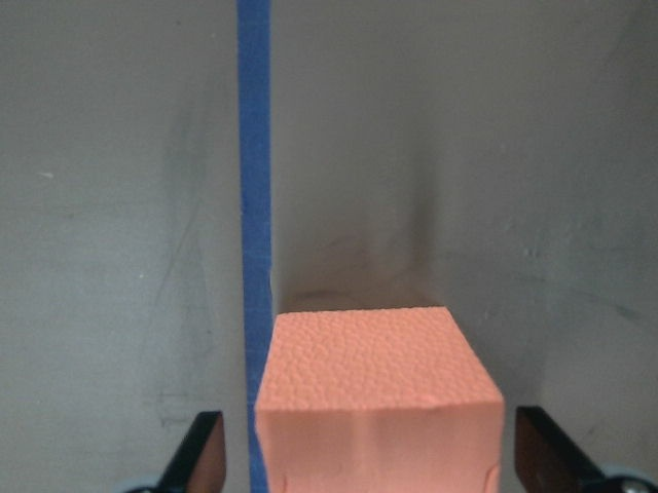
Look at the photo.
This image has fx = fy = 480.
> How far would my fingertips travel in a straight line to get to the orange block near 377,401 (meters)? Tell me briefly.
The gap from the gripper tips to the orange block near 377,401 is around 0.050 meters.
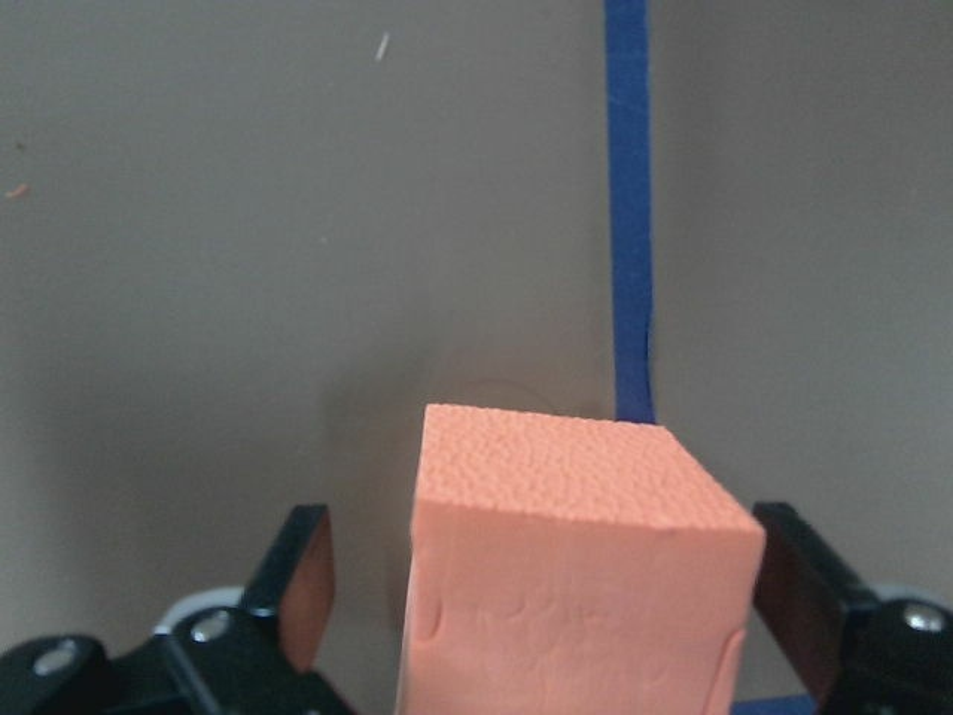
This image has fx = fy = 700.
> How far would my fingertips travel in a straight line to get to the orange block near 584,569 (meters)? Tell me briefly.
The gap from the gripper tips to the orange block near 584,569 is around 0.047 meters.
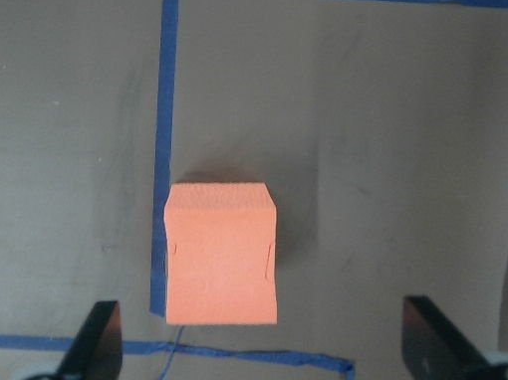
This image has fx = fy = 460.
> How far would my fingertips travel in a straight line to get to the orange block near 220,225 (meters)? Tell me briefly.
The gap from the gripper tips to the orange block near 220,225 is around 0.086 meters.
